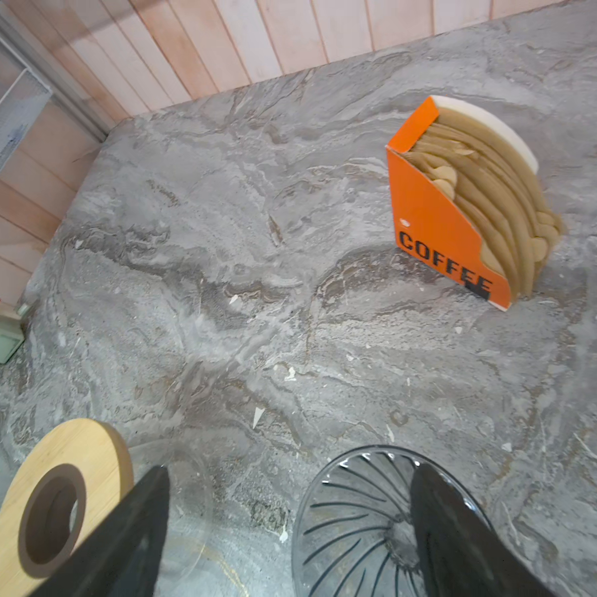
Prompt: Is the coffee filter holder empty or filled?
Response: filled

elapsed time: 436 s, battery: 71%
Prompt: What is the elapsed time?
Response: 436 s

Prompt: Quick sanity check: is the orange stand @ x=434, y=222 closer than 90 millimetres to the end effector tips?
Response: No

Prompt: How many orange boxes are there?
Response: one

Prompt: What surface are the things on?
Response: a grey marble-patterned surface

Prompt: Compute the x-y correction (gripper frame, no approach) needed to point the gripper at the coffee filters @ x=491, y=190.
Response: Correction is 145 millimetres to the right and 43 millimetres up.

